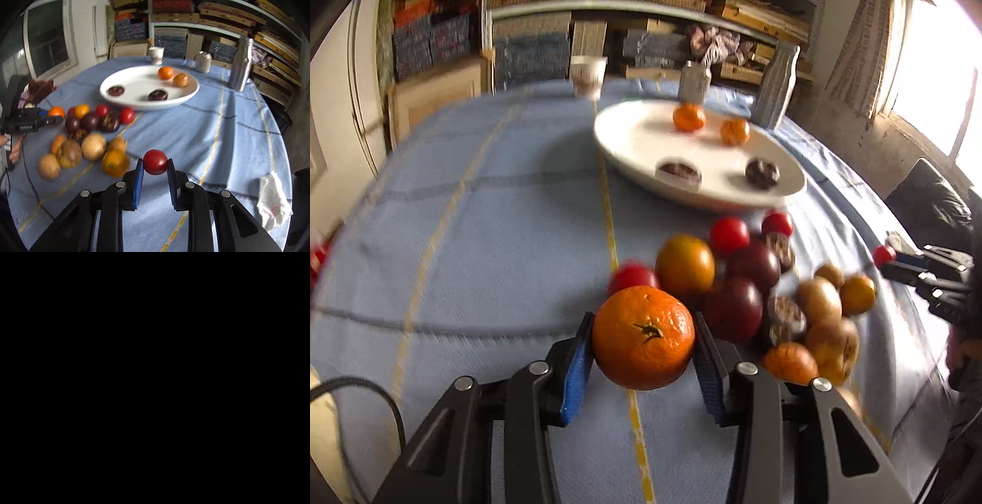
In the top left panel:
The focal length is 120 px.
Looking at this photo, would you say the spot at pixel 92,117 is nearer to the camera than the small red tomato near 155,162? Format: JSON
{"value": false}
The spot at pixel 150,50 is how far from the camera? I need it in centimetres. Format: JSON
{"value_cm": 46.8}
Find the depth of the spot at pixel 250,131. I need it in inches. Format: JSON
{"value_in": 7.9}
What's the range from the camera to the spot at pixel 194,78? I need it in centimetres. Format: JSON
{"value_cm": 29.4}
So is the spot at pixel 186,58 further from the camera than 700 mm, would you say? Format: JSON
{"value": true}
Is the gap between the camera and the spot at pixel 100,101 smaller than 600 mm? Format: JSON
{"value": true}
